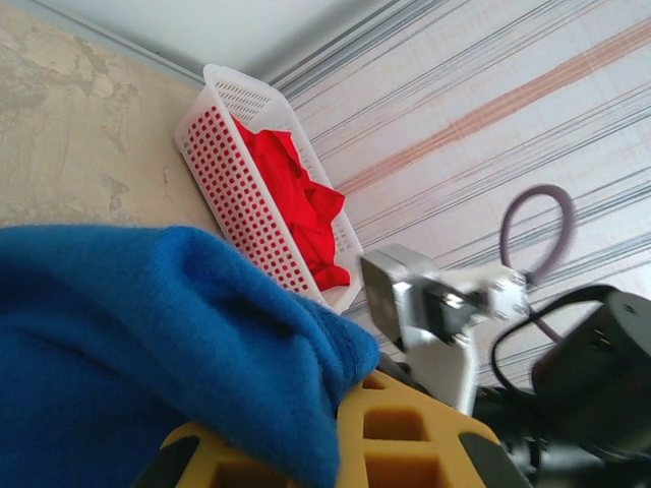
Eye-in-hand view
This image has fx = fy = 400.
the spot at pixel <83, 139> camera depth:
15.6 in
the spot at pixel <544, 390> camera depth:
7.8 in
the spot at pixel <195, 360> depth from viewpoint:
2.4 in
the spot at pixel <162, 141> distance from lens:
20.0 in
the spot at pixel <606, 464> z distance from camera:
8.2 in
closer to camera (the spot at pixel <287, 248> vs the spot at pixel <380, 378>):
the spot at pixel <380, 378>
